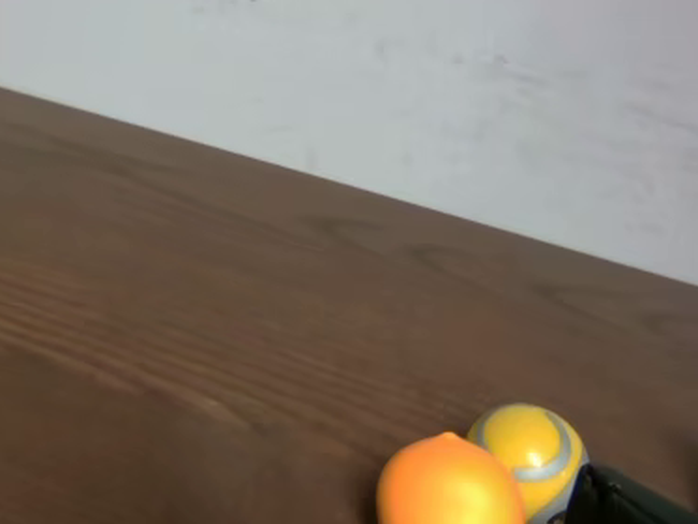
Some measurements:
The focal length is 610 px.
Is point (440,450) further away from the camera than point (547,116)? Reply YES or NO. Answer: NO
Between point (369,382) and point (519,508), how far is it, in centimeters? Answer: 13.4 cm
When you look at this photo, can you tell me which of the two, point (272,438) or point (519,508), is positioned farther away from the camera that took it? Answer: Point (272,438)
